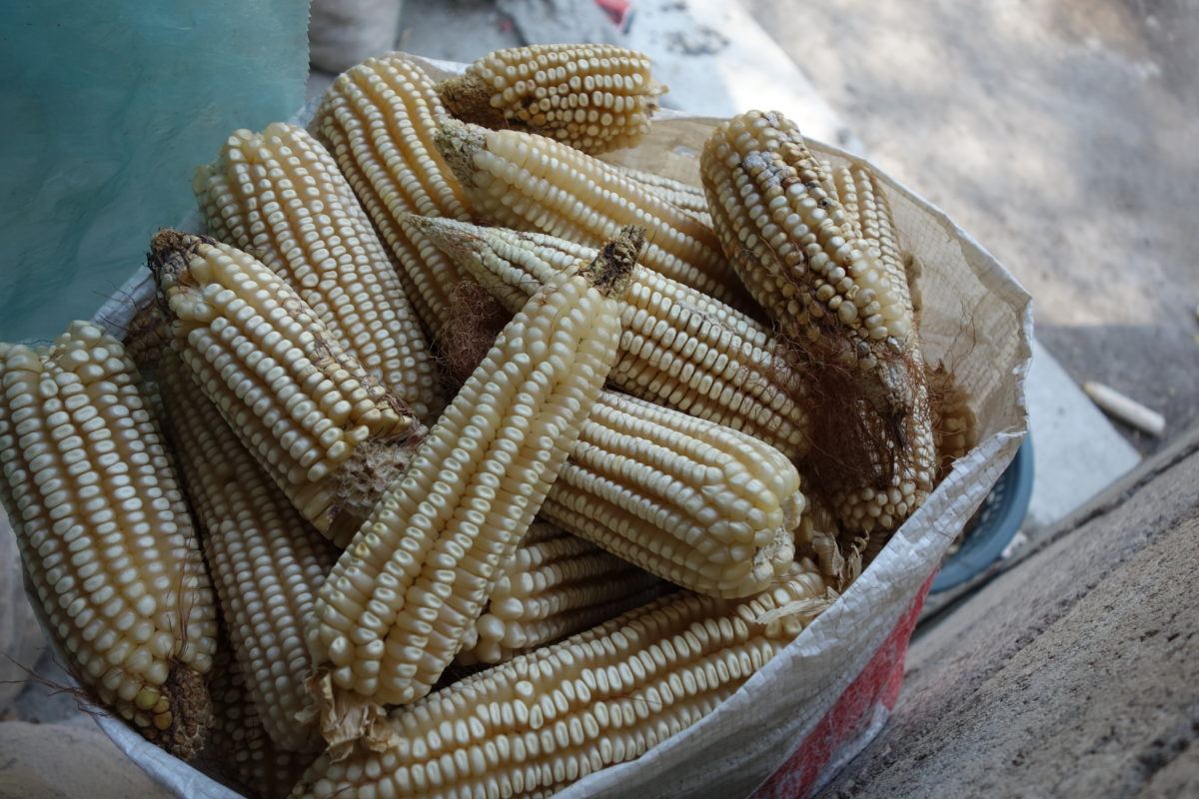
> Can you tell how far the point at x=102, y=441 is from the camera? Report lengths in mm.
411 millimetres
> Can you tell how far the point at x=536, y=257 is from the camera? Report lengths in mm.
428 millimetres
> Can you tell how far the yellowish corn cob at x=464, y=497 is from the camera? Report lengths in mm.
372 millimetres
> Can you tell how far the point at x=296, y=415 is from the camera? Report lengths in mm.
399 millimetres
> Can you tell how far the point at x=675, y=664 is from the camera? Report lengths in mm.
395 millimetres
